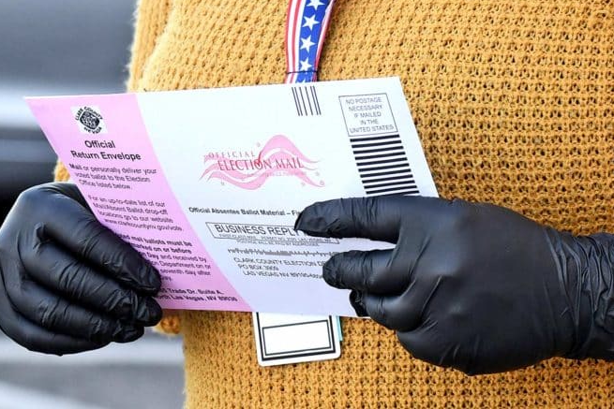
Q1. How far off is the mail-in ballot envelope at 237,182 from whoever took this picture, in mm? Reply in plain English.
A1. Seen from the camera, the mail-in ballot envelope at 237,182 lies at a depth of 928 mm.

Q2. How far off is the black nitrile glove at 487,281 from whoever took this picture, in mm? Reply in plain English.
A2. Seen from the camera, the black nitrile glove at 487,281 lies at a depth of 891 mm.

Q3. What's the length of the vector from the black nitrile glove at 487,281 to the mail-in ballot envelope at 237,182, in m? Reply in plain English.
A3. The mail-in ballot envelope at 237,182 lies at a distance from the black nitrile glove at 487,281 of about 0.166 m.

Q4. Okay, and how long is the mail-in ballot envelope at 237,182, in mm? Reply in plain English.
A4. At full length, the mail-in ballot envelope at 237,182 measures close to 227 mm.

